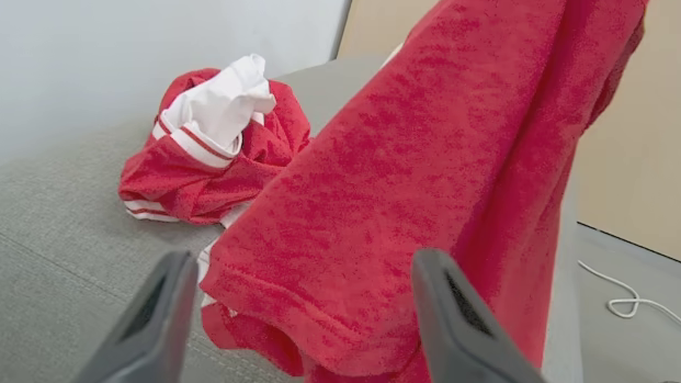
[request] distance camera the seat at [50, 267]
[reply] about 37.7 cm
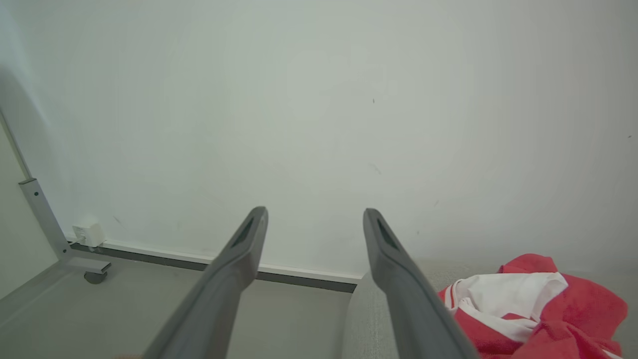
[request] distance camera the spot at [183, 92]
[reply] about 62.0 cm
